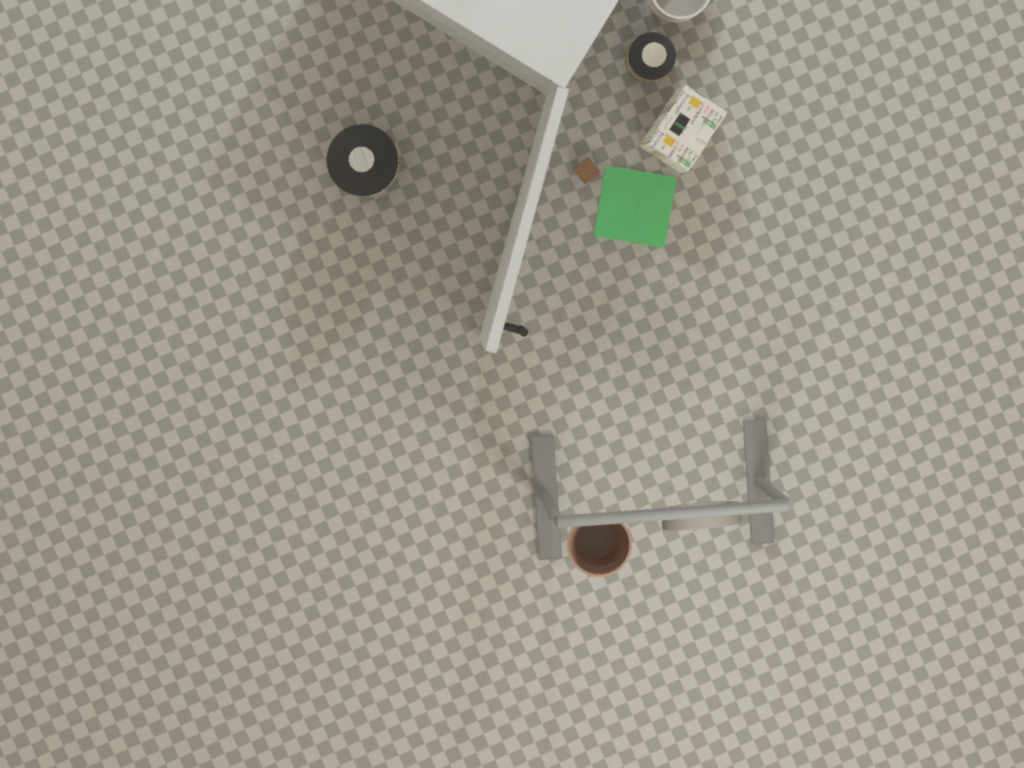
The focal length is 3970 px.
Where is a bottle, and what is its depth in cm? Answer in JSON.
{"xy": [362, 160], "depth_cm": 477.5}
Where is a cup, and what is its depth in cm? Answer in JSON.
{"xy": [599, 548], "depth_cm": 481.0}
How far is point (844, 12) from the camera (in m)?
5.09
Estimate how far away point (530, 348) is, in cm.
510.1
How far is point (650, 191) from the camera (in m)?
5.09
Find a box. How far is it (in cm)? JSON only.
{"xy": [683, 129], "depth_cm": 491.3}
